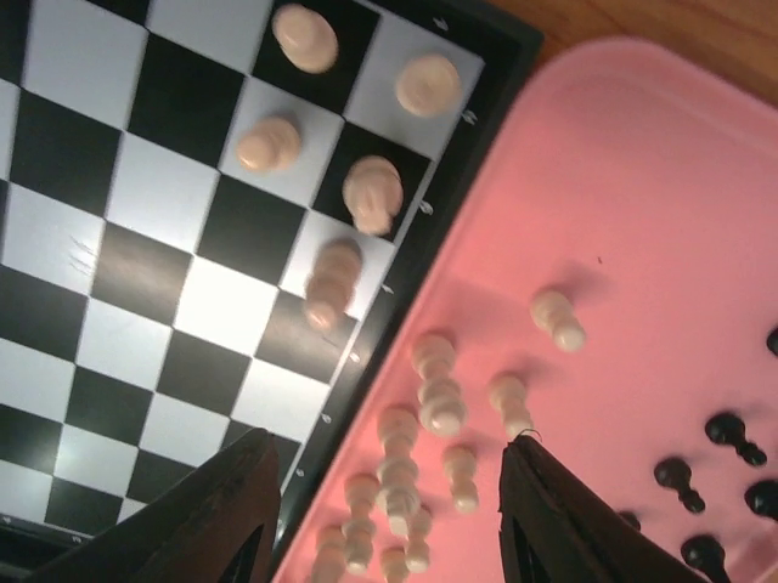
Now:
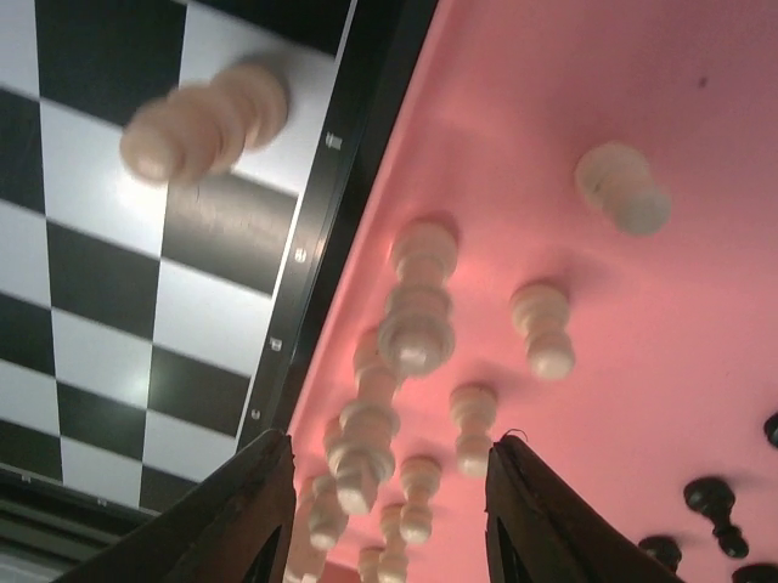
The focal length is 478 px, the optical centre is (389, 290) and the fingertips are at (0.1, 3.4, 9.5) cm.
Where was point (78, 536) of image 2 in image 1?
out of view
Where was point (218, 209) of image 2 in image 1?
[303, 326]
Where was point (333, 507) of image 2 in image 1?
[364, 542]
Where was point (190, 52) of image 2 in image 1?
[303, 235]
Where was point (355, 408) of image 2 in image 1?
[389, 462]
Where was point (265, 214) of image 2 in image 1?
[335, 330]
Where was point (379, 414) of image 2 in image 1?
[405, 467]
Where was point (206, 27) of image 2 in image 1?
[318, 222]
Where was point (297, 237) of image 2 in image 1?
[355, 346]
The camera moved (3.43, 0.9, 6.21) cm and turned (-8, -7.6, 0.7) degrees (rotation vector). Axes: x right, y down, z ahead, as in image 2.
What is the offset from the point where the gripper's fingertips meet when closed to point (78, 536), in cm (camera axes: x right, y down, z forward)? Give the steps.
Same point in image 1: out of view, so can't triangulate
Estimated depth ≈ 25.0 cm
Right of the camera ≈ -16.5 cm
Down from the camera ≈ 13.0 cm
From the fingertips = (right, down, depth) - fingertips = (-16.5, 13.0, 25.0) - (0.1, 3.4, 9.5) = (-16.6, 9.6, 15.5) cm
Between the fingers? no
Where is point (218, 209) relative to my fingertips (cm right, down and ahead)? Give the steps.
Same point in image 1: (303, 326)
Lens distortion: small
With the camera's turn undone = (303, 326) rotated by (8, 7.6, -0.7) degrees = (367, 260)
Disparity in x = 367 - 218 = 149 px
Pixels from centre = 367 - 389 = -22 px
Depth = (focal length × move right - pixels from centre × move ahead) / disparity = (478 × 3.43 - (-22) × 6.21) / 149 = (1639.54 - (-136.62)) / 149 = 1776.16 / 149 = 11.9 cm
Right of the camera = (x - centre x) × depth / focal length = (218 - 389) × 11.9 / 478 = -4.3 cm
Down from the camera = (y - centre y) × depth / focal length = (209 - 290) × 11.9 / 478 = -2.0 cm
From the fingertips = (right, down, depth) - fingertips = (-4.3, -2.0, 11.9) - (0.1, 3.4, 9.5) = (-4.4, -5.4, 2.4) cm
Between the fingers? no
